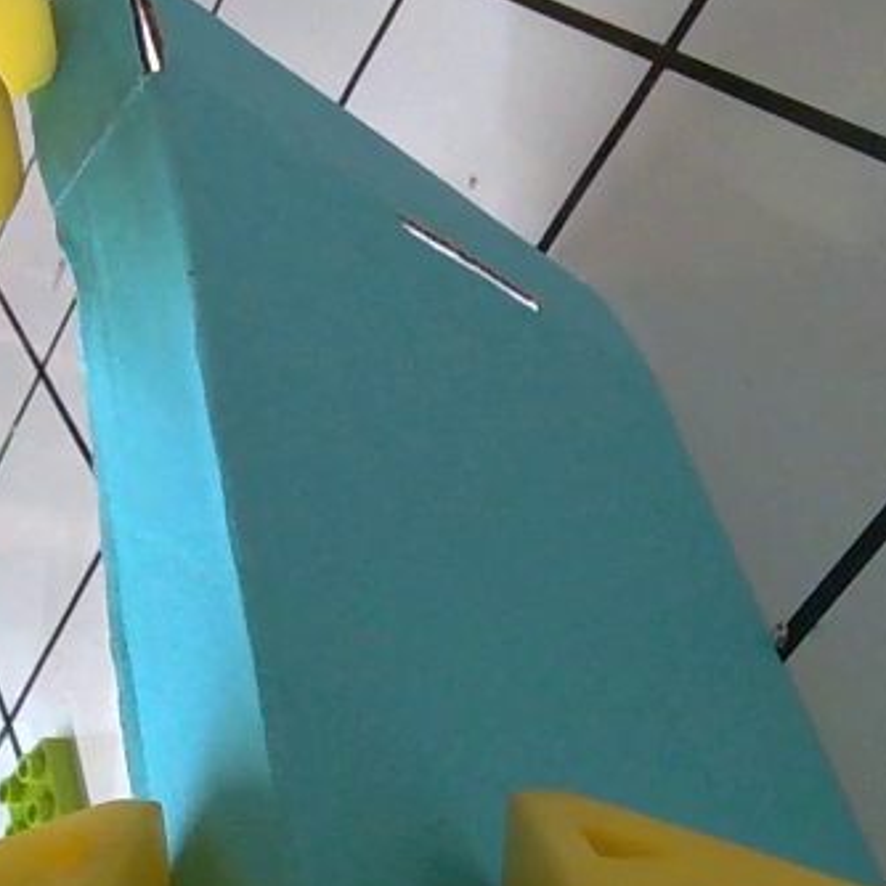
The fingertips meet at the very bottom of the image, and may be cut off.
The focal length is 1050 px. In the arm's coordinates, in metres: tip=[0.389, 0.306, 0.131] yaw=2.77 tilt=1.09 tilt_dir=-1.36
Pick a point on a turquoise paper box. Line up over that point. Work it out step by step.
Turquoise paper box: pixel (425, 579)
Where the gripper would land: (332, 851)
Error right in the image ≈ 0.000 m
Error up in the image ≈ 0.028 m
Image right, in the arm's axes = (cos(yaw), sin(yaw)) = (cos(2.77), sin(2.77)) = (-0.932, 0.363)
Image up, in the arm's axes = (-sin(yaw), cos(yaw)) = (-0.363, -0.932)
Move = error right · image right + error up · image up = 0.000 · (-0.932, 0.363) + 0.028 · (-0.363, -0.932) = (-0.010, -0.026) m
Target = tip + move = (0.389, 0.306) + (-0.010, -0.026) = (0.379, 0.280) m
Length of the move = √((-0.010)² + (-0.026)²) = 0.028 m
Lined up before the move (within 0.02 m)? 0.028 ≥ 0.02, so no
